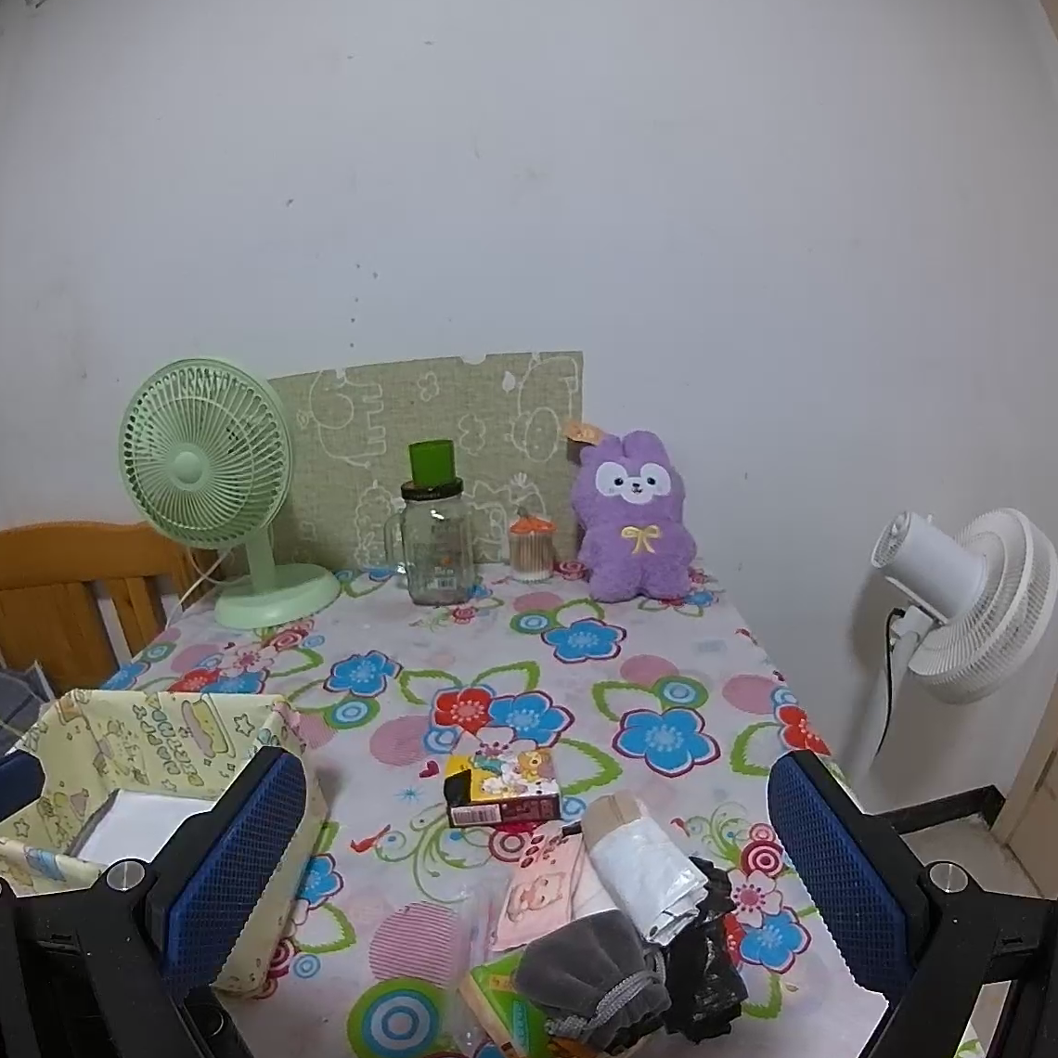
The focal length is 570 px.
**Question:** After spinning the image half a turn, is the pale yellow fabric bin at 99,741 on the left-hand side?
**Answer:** No

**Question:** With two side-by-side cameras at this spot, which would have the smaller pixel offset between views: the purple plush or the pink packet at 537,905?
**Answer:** The purple plush

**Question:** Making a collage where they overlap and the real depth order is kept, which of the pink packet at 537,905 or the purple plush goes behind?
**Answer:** The purple plush

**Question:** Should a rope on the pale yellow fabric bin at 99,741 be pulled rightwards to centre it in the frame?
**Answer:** Yes

